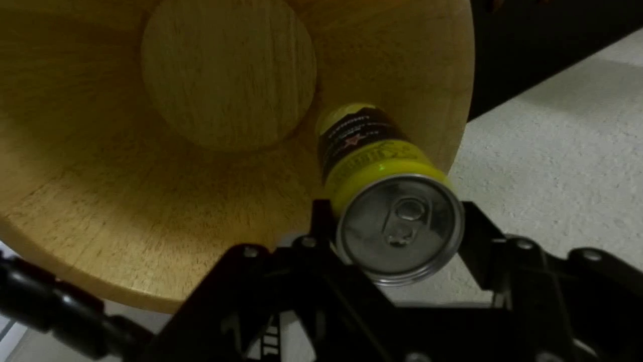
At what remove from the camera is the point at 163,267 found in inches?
10.84

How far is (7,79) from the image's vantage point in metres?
0.219

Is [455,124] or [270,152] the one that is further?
[270,152]

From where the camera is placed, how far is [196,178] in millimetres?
337

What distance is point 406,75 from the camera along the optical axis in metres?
0.258

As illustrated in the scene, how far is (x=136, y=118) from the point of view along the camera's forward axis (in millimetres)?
317

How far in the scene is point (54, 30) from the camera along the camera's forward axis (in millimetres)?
238

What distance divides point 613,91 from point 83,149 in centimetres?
45.5

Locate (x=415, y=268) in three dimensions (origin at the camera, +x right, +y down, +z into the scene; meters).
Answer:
(0.039, 0.036, 0.157)

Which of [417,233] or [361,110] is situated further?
[361,110]

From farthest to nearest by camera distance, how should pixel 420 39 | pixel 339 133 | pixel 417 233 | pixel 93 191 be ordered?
pixel 93 191
pixel 420 39
pixel 339 133
pixel 417 233

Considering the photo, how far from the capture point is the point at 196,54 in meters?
0.324

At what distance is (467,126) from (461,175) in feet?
0.285

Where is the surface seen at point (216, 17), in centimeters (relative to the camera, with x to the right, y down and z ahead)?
(-9.1, -14.1, 31.4)

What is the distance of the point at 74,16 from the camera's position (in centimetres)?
24.7

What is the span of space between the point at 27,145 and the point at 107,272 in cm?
9.6

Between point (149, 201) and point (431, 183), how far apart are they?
239 mm

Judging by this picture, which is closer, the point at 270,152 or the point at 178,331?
the point at 178,331

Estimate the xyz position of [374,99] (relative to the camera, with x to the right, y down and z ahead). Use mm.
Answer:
(40, -66, 293)

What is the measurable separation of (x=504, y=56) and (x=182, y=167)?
34.2 centimetres

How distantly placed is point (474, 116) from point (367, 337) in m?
0.384

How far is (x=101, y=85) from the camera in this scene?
28.5 cm

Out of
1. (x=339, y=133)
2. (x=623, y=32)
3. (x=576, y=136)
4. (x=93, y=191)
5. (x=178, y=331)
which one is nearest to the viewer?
(x=178, y=331)
